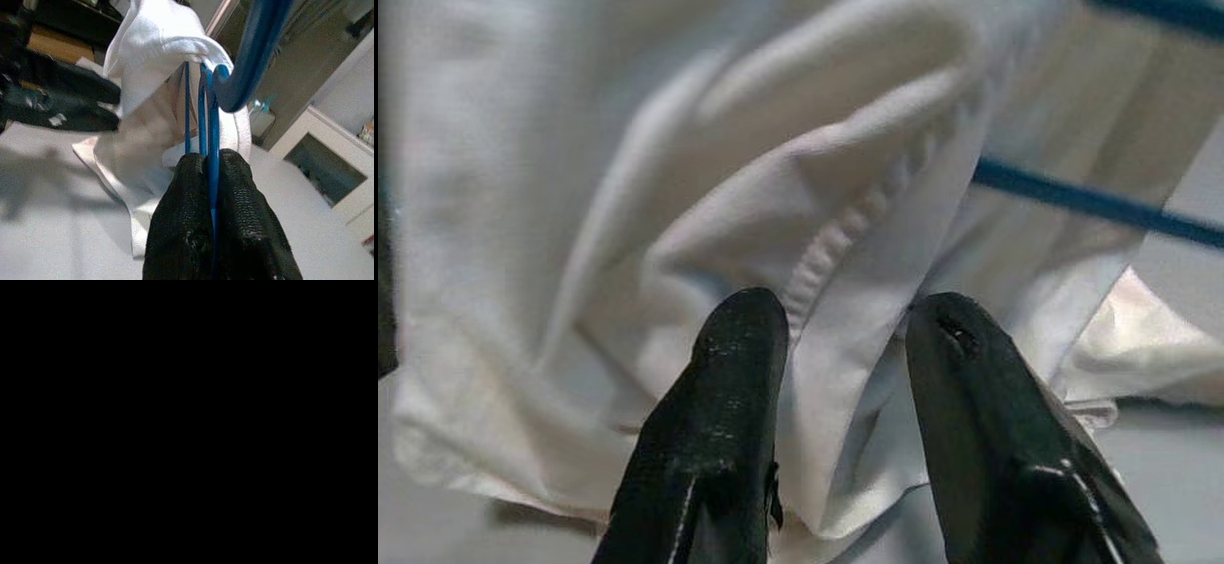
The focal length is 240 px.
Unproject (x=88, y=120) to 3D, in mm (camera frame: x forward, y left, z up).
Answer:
(152, 65, 11)

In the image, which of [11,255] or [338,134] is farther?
[338,134]

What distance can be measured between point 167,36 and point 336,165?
0.924 m

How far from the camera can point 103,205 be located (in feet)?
0.768

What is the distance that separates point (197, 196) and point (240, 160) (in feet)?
0.085

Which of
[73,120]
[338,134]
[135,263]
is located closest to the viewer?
[73,120]

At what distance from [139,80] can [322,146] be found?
89.6cm

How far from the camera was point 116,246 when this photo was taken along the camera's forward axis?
0.209 metres

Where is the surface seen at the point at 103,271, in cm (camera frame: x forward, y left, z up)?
(18.7, 6.7, -10.8)

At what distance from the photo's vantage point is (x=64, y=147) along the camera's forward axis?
0.876 ft

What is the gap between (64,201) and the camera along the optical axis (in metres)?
0.217

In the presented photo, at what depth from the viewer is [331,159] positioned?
867 millimetres

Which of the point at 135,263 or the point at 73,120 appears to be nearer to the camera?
the point at 73,120

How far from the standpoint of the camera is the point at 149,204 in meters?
0.255

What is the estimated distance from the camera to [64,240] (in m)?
0.189

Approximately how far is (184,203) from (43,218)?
0.611 ft

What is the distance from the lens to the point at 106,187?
0.833ft

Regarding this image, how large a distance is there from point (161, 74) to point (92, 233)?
0.498 ft

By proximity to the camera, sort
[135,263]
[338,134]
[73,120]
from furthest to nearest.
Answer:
[338,134]
[135,263]
[73,120]

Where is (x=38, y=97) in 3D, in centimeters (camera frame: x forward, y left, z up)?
(13.0, 8.3, 2.2)

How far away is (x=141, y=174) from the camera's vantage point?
0.266 meters

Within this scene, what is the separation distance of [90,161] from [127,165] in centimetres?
4.4

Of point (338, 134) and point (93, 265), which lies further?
point (338, 134)
